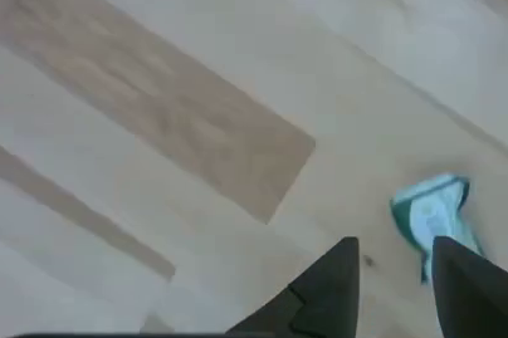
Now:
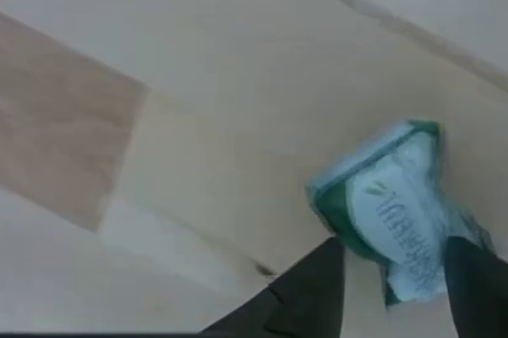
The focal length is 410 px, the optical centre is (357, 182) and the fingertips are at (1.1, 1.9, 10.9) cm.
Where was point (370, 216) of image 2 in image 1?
[420, 224]
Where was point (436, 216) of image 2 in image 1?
[457, 229]
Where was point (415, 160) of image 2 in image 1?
[452, 196]
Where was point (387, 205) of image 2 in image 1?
[432, 218]
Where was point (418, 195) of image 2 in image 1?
[449, 216]
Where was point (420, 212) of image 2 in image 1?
[449, 226]
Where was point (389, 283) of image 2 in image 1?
[424, 267]
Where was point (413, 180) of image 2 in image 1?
[448, 207]
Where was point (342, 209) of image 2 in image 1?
[406, 218]
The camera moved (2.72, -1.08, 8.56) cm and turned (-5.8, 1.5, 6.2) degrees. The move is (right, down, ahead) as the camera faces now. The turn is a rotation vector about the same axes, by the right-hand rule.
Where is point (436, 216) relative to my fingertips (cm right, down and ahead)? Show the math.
In image 1: (457, 229)
Lens distortion: small
With the camera's turn undone = (457, 229) rotated by (5.8, -1.5, -6.2) degrees = (447, 177)
Disparity in y = 177 - 216 = -39 px
Pixels from centre = 177 - 182 = -5 px
Depth = (focal length × move down - pixels from centre × move ahead) / disparity = (410 × (-1.08) - (-5) × 8.56) / (-39) = (-442.8 - (-42.8)) / (-39) = -400 / (-39) = 10.3 cm
Right of the camera = (x - centre x) × depth / focal length = (436 - 357) × 10.3 / 410 = 2.0 cm
Down from the camera = (y - centre y) × depth / focal length = (216 - 182) × 10.3 / 410 = 0.9 cm
Offset = (right, down, depth) - fingertips = (2.0, 0.9, 10.3) - (1.1, 1.9, 10.9) = (0.9, -1.0, -0.6) cm
Between the fingers? maybe
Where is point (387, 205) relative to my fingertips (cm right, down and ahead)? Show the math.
In image 1: (432, 218)
Lens distortion: small
With the camera's turn undone = (432, 218) rotated by (5.8, -1.5, -6.2) degrees = (422, 169)
Disparity in y = 169 - 205 = -36 px
Pixels from centre = 169 - 182 = -13 px
Depth = (focal length × move down - pixels from centre × move ahead) / disparity = (410 × (-1.08) - (-13) × 8.56) / (-36) = (-442.8 - (-111.28)) / (-36) = -331.52 / (-36) = 9.2 cm
Right of the camera = (x - centre x) × depth / focal length = (387 - 357) × 9.2 / 410 = 0.7 cm
Down from the camera = (y - centre y) × depth / focal length = (205 - 182) × 9.2 / 410 = 0.5 cm
Offset = (right, down, depth) - fingertips = (0.7, 0.5, 9.2) - (1.1, 1.9, 10.9) = (-0.4, -1.4, -1.7) cm
Between the fingers? no
